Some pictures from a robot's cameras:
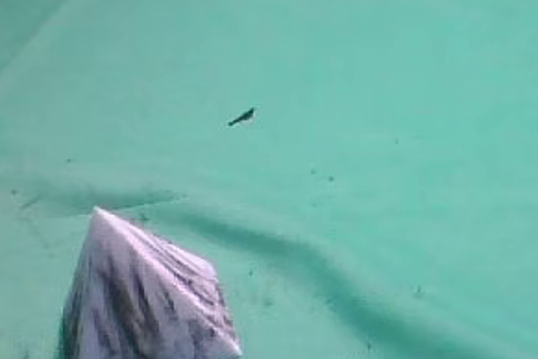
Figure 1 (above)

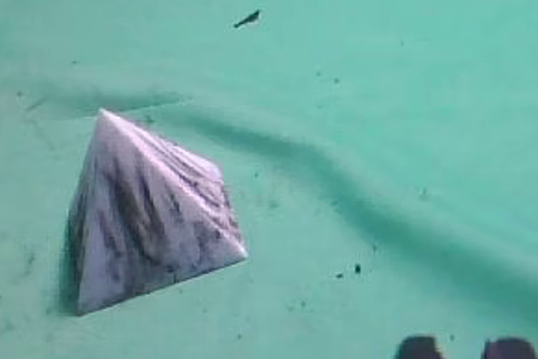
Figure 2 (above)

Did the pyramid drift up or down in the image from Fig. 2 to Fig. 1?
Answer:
Down.
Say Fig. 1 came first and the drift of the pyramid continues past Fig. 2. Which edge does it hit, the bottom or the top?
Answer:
The top.
